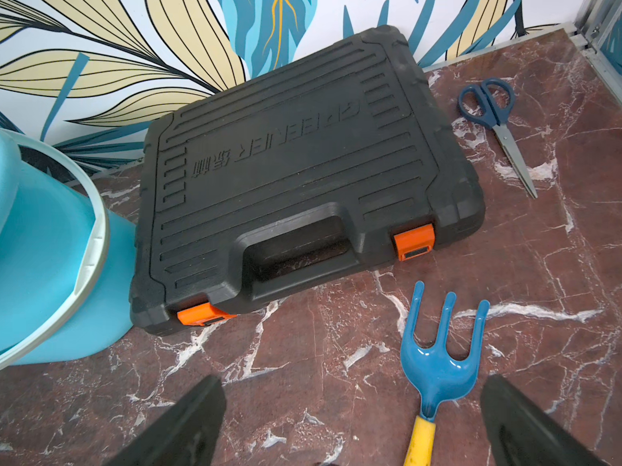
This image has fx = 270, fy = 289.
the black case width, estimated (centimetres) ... 35.4
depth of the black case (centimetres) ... 28.5
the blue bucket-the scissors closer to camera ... blue bucket
